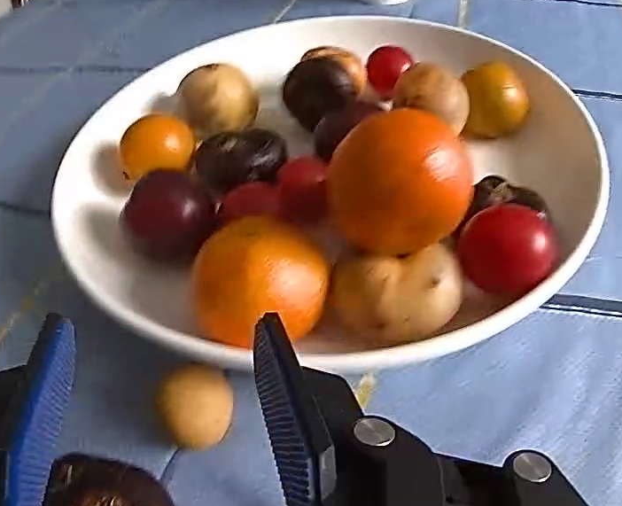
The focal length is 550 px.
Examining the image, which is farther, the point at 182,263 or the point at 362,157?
the point at 182,263

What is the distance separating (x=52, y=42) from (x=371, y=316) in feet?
1.534

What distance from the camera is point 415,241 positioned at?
16.6 centimetres

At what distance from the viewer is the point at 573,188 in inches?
8.50

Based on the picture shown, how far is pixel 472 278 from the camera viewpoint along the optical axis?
17.9 cm

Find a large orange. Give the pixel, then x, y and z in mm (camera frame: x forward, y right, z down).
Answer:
(400, 181), at (154, 26, -20)

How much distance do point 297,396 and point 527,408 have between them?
12.0 centimetres

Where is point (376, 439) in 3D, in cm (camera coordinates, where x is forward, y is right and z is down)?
(8.4, 1.1, 2.9)

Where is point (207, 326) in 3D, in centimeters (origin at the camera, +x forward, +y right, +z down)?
(17.6, -3.3, 2.4)

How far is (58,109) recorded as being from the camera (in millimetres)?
370

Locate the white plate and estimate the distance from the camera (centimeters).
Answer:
[579,207], 20.1 centimeters

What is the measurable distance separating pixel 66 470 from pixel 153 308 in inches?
2.84

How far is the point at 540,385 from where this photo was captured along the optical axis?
0.604ft

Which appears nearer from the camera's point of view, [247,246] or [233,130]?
[247,246]

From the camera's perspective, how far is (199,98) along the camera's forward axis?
0.910 ft

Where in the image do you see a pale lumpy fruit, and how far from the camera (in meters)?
(398, 291), 0.171 meters

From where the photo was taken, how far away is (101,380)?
0.201 meters

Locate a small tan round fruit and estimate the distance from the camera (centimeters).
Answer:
(196,404), 16.8 centimeters

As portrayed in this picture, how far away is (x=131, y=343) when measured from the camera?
8.39 inches

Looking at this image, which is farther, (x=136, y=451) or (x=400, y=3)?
(x=400, y=3)

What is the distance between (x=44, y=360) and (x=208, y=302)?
0.083 m
